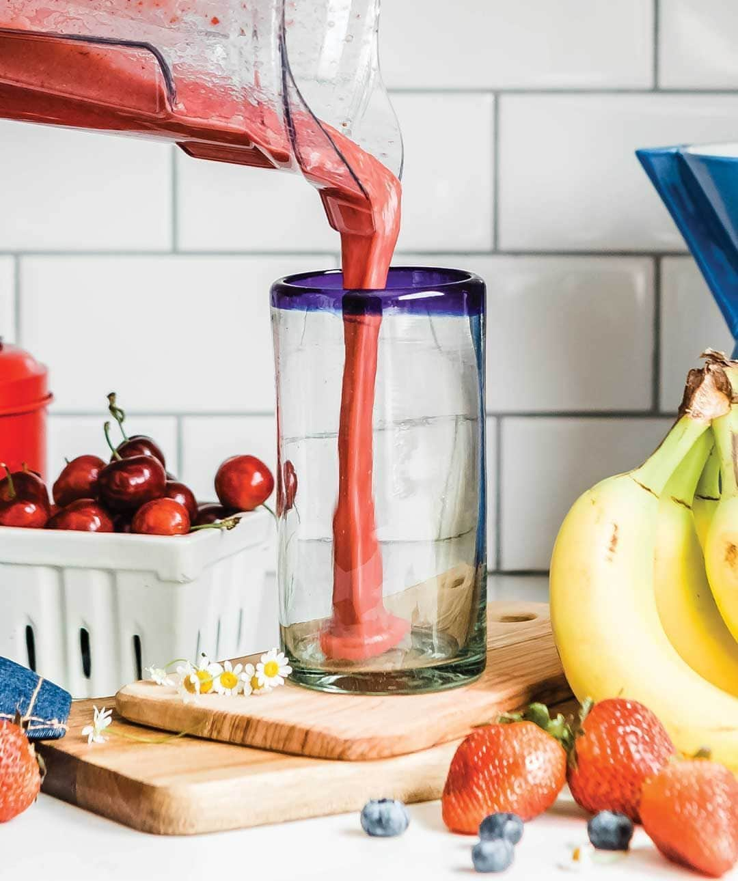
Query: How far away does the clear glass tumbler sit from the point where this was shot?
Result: 26.7in
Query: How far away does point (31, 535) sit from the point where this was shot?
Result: 28.7in
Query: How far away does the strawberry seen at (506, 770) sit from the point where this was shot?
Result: 23.4in
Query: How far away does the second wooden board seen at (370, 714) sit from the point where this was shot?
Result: 25.6in
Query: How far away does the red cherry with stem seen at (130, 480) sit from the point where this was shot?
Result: 29.3in
